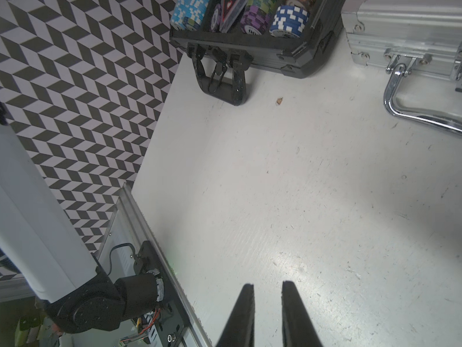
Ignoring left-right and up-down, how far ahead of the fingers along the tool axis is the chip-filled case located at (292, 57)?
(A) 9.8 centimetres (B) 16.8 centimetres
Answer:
B
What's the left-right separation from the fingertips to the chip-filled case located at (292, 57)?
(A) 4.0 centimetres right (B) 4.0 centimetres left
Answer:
A
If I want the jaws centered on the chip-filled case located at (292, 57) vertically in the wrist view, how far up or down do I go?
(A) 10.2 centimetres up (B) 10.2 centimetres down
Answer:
A
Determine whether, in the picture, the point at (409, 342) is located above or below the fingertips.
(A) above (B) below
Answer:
B
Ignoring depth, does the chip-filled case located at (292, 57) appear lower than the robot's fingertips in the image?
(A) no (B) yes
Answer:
A
